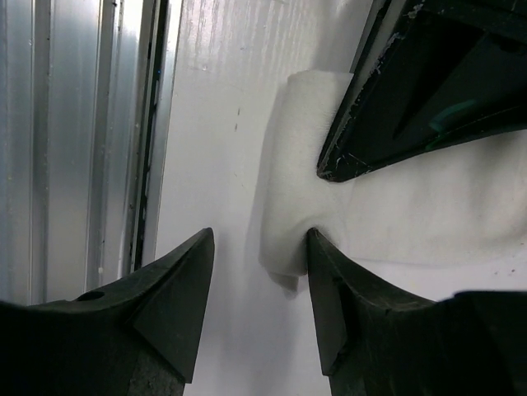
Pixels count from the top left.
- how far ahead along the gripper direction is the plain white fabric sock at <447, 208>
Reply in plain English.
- Along where the gripper points, the separation between its tips and the plain white fabric sock at <447, 208> is 0.027 m.
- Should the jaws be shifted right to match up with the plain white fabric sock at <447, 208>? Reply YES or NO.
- YES
